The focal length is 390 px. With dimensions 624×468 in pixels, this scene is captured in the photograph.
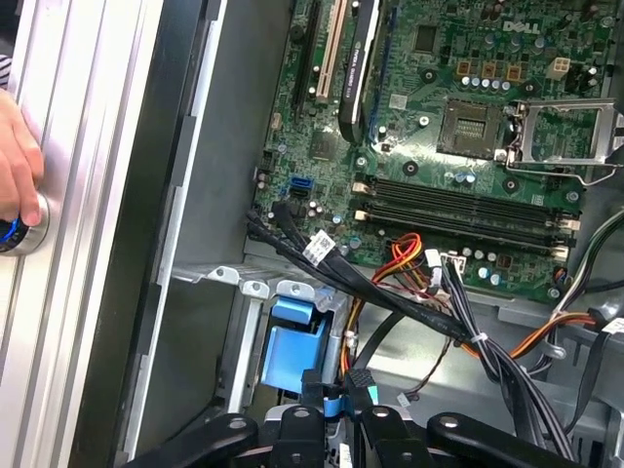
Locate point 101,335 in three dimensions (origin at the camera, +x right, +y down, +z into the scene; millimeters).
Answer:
(-91, 43, 167)

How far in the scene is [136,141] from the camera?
0.17 metres

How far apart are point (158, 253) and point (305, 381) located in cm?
8.5

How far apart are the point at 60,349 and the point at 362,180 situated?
32.8 cm

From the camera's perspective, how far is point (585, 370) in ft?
0.70

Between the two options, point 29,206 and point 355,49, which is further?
point 29,206

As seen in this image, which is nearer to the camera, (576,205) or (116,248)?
(116,248)

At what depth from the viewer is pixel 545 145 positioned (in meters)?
0.28

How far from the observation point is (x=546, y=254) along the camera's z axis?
27.9 centimetres

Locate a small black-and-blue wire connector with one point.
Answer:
[335,401]

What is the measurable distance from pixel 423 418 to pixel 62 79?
459 mm

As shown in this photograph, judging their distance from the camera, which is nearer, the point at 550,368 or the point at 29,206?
the point at 550,368

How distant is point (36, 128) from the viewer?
38.2cm

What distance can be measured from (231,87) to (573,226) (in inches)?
9.65

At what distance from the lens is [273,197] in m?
0.32

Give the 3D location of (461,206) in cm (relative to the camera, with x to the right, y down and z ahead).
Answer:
(11.3, -2.4, 28.6)

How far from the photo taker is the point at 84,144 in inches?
14.74

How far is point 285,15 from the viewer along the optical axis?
12.31 inches
